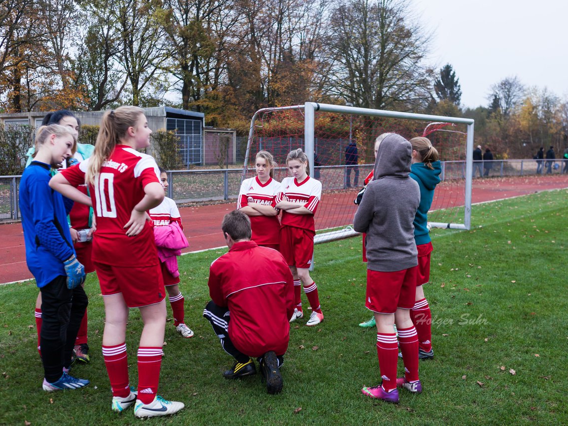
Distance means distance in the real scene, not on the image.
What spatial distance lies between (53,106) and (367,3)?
20.3m

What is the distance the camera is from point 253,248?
362cm

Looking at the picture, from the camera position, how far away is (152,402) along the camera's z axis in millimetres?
3182

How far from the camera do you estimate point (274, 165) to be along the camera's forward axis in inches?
196

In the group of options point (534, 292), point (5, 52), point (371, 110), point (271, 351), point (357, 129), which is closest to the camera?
point (271, 351)

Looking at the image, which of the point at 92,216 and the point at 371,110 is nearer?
the point at 92,216

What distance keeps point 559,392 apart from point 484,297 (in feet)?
7.78

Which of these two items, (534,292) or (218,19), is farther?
(218,19)

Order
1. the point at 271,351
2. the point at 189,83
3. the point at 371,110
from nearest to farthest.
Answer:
the point at 271,351 → the point at 371,110 → the point at 189,83

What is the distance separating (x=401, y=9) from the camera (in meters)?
25.7

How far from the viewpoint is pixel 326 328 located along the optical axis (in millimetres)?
4947

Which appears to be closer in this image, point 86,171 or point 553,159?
point 86,171

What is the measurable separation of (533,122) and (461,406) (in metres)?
44.1

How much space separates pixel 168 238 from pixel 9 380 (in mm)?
1581

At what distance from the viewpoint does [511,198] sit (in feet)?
58.1

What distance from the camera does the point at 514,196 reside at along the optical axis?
18.5 m

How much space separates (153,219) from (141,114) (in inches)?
59.1

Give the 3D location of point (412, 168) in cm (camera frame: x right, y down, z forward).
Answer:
(105, -36, 398)

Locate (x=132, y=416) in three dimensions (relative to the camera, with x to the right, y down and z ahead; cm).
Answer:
(-99, 132, 322)

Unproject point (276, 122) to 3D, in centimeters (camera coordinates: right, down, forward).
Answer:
(-15, -168, 911)

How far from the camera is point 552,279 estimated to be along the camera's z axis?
6.64 m

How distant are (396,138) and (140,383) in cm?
236

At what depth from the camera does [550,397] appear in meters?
3.50
